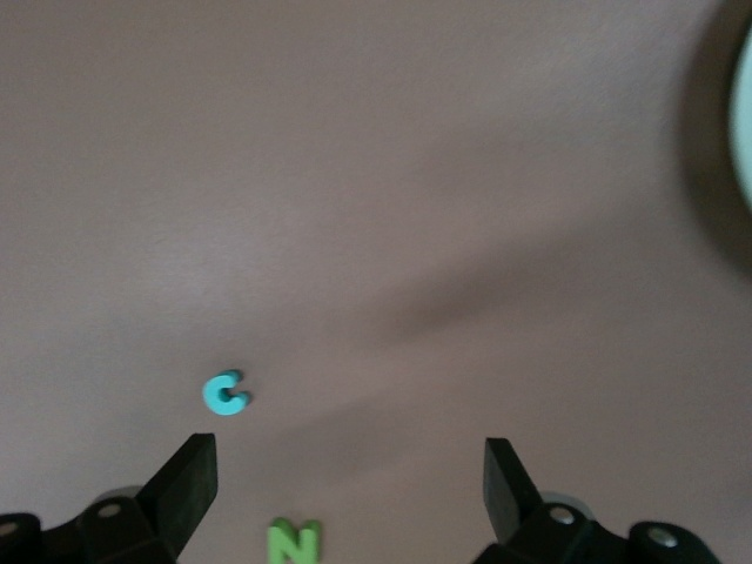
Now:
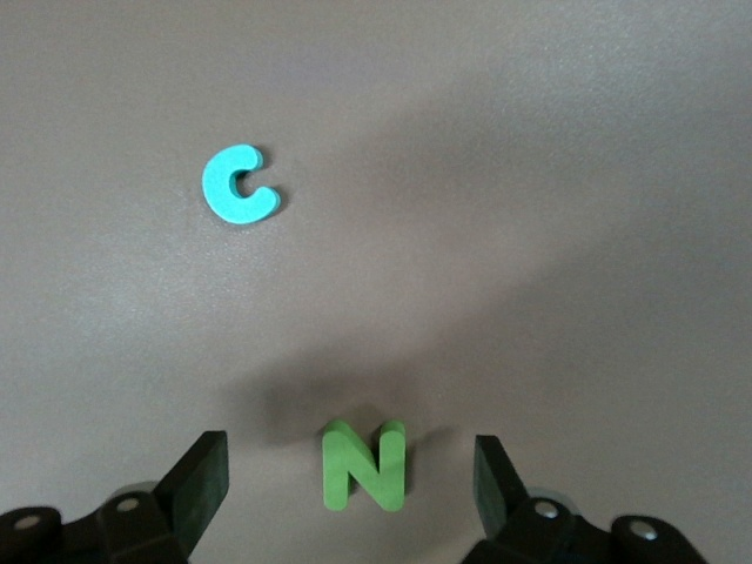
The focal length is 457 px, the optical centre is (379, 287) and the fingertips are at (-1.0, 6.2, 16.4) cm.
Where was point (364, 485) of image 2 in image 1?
[291, 557]
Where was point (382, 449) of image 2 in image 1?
[301, 539]
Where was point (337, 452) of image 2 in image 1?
[275, 539]
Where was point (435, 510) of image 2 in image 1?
out of view
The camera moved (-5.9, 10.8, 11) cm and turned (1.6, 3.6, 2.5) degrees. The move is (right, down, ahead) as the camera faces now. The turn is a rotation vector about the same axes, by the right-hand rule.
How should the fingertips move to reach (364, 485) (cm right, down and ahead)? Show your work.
In image 1: (291, 557)
Lens distortion: small
Without the rotation = (291, 557) rotated by (-1.6, -3.6, -2.5) degrees = (272, 583)
Parallax in y = 583 − 485 = 98 px
Pixels from centre = 583 − 287 = 296 px
Depth = (focal length × move down − pixels from centre × move ahead) ÷ parallax = (457 × 10.8 − 296 × 11) ÷ 98 = (4935.6 − 3256) ÷ 98 = 1679.6 ÷ 98 = 17.1 cm
Right of the camera = (x − centre x) × depth ÷ focal length = (364 − 379) × 17.1 ÷ 457 = -0.6 cm
Down from the camera = (y − centre y) × depth ÷ focal length = (485 − 287) × 17.1 ÷ 457 = 7.4 cm
Offset = (right, down, depth) − fingertips = (-0.6, 7.4, 17.1) − (-1.0, 6.2, 16.4) = (0.4, 1.2, 0.7) cm
Between the fingers? maybe
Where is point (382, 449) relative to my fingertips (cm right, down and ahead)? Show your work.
In image 1: (301, 539)
Lens distortion: small
Without the rotation = (301, 539) rotated by (-1.6, -3.6, -2.5) degrees = (281, 563)
Parallax in y = 563 − 449 = 114 px
Pixels from centre = 563 − 287 = 276 px
Depth = (focal length × move down − pixels from centre × move ahead) ÷ parallax = (457 × 10.8 − 276 × 11) ÷ 114 = (4935.6 − 3036) ÷ 114 = 1899.6 ÷ 114 = 16.7 cm
Right of the camera = (x − centre x) × depth ÷ focal length = (382 − 379) × 16.7 ÷ 457 = 0.1 cm
Down from the camera = (y − centre y) × depth ÷ focal length = (449 − 287) × 16.7 ÷ 457 = 5.9 cm
Offset = (right, down, depth) − fingertips = (0.1, 5.9, 16.7) − (-1.0, 6.2, 16.4) = (1.1, -0.3, 0.3) cm
Between the fingers? yes
